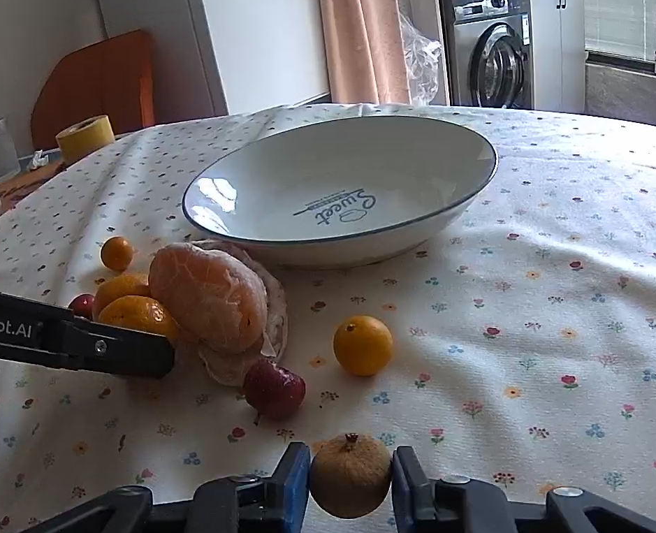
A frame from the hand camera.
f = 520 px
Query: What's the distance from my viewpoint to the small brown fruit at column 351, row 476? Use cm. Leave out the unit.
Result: 11.8
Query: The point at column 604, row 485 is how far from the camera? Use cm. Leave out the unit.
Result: 15.4
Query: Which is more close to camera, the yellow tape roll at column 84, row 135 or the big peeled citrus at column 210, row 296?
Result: big peeled citrus
